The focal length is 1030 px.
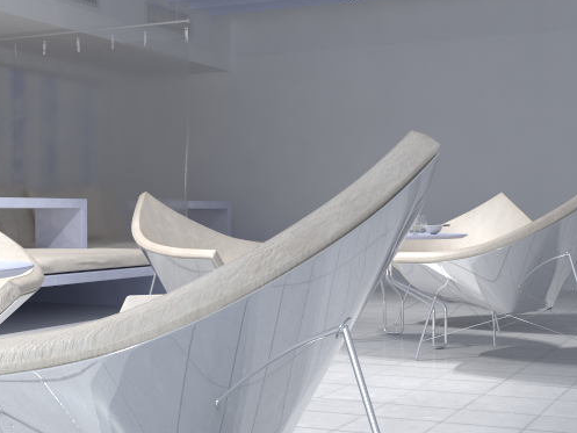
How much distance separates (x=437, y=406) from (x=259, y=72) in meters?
6.62

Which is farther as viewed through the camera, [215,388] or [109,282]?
[109,282]

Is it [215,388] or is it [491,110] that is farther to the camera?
[491,110]

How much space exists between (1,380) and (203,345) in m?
0.25

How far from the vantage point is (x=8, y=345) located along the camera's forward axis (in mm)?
1255

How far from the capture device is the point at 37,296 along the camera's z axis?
7506mm

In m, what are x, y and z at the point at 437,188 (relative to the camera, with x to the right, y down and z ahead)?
(1.29, -0.24, 8.96)

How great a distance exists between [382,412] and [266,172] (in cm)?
644

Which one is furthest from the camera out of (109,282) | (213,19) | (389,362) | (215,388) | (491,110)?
(213,19)

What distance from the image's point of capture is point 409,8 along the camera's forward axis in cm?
906

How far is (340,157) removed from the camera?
933cm

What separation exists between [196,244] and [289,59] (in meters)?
4.30

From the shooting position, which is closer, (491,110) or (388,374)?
(388,374)

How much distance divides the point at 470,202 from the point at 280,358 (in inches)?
299

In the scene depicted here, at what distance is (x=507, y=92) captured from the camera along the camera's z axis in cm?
870

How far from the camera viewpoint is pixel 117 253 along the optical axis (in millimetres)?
6311

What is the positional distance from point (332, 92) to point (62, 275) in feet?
13.9

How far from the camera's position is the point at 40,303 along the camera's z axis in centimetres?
737

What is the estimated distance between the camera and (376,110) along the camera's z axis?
362 inches

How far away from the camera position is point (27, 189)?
7.64 meters

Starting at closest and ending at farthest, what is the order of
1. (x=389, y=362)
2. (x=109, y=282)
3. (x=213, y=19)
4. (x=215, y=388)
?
(x=215, y=388)
(x=389, y=362)
(x=109, y=282)
(x=213, y=19)

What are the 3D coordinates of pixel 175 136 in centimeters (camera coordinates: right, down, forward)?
(-78, -55, 709)

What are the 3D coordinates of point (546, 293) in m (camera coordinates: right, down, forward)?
(1.09, 0.33, 4.41)
